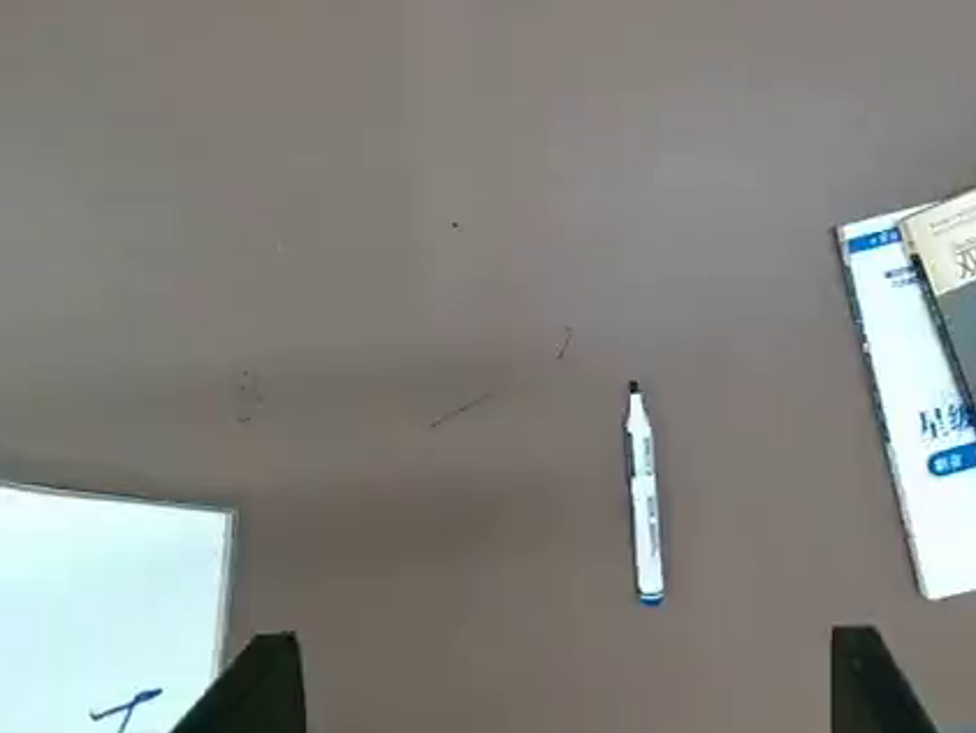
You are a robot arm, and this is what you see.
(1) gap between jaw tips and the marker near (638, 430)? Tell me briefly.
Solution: The fingertips are 39.0cm from the marker near (638, 430).
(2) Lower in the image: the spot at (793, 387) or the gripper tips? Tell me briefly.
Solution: The gripper tips are lower in the image.
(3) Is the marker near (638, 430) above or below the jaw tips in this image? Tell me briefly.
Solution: The marker near (638, 430) appears above the jaw tips in the image.
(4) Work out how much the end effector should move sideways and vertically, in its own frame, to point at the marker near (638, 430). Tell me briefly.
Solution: You'd move 1.6cm to the right and 5.8cm down.
